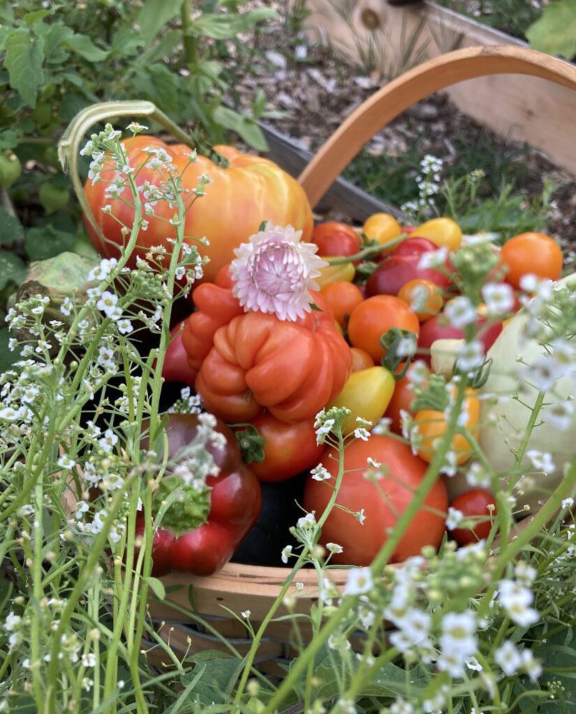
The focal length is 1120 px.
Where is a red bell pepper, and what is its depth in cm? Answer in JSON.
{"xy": [221, 505], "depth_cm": 54.2}
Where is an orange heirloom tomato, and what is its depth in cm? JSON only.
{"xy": [211, 210], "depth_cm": 62.7}
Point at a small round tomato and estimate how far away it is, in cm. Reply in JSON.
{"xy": [376, 501], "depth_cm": 56.0}
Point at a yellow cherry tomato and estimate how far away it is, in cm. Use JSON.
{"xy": [439, 426], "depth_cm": 57.0}
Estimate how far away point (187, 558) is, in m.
0.522
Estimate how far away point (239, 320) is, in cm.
57.0
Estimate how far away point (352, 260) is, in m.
0.692
